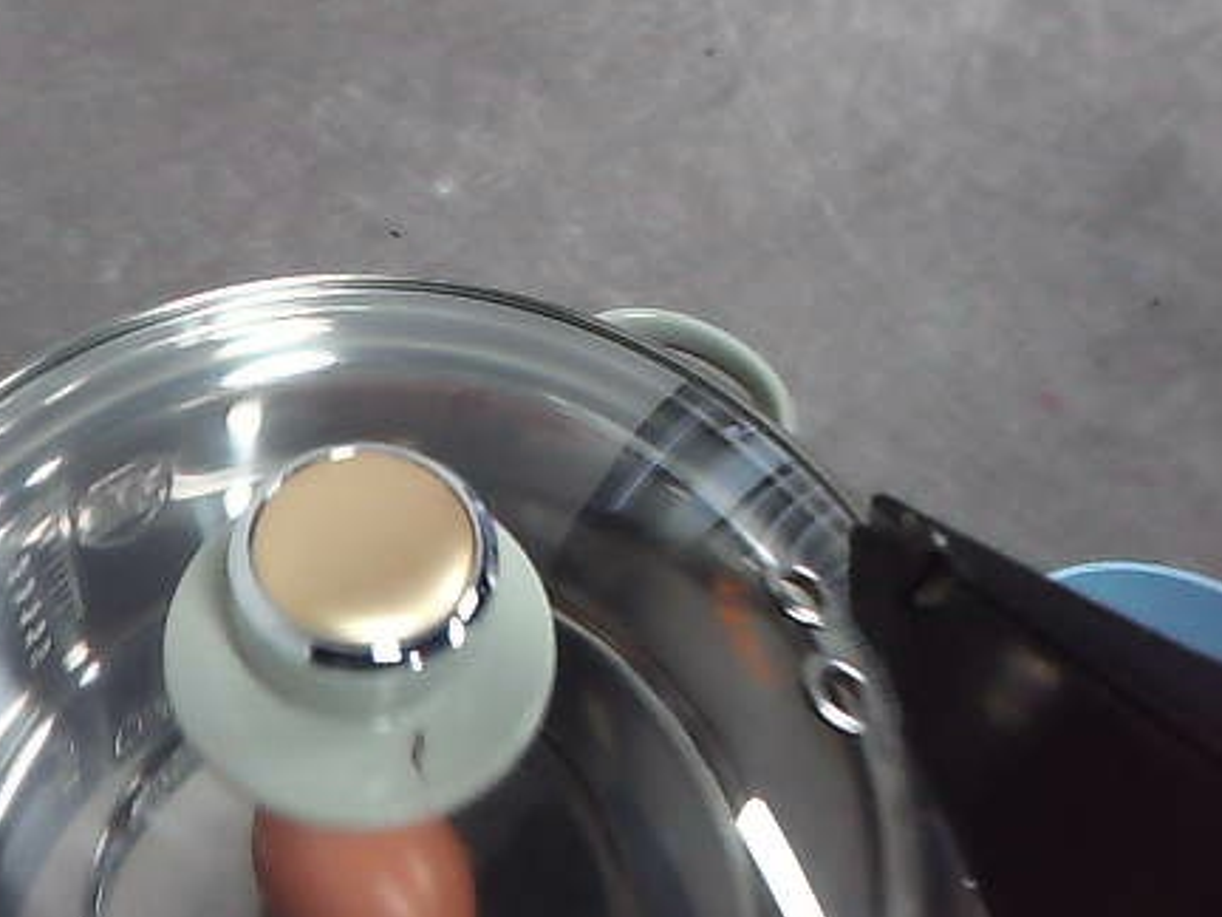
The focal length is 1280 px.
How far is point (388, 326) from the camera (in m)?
0.336
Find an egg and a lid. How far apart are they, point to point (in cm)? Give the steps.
Egg: at (346, 892), depth ≈ 27.5 cm
Lid: at (694, 791), depth ≈ 31.1 cm
Offset in the image plane ≈ 8.2 cm
Depth offset = 31.1 - 27.5 = 3.6 cm
Total distance = sqrt(offset in the image plane^2 + depth offset^2) = sqrt(8.2^2 + 3.6^2) = 9.0 cm
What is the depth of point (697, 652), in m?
0.315
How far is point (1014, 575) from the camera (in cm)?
11.1
